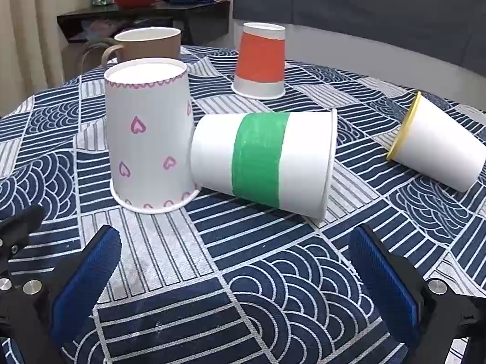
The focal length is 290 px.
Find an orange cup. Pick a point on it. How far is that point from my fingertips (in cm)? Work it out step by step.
Where the fingertips would meet: pixel (232, 226), depth: about 12.9 cm
Orange cup: pixel (261, 61), depth: about 33.5 cm
Ahead = object depth - fingertip depth = 33.5 - 12.9 = 20.6 cm
Right of the fingertips: about 3.6 cm
Down from the fingertips: about -14.3 cm
Distance = sqrt(ahead^2 + right^2 + down^2) = sqrt(20.6^2 + 3.6^2 + (-14.3)^2) = 25.3 cm
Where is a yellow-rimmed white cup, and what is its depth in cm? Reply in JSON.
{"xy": [439, 141], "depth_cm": 19.8}
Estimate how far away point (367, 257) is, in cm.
9.1
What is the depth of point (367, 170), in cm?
23.9
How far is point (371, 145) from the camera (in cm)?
27.5
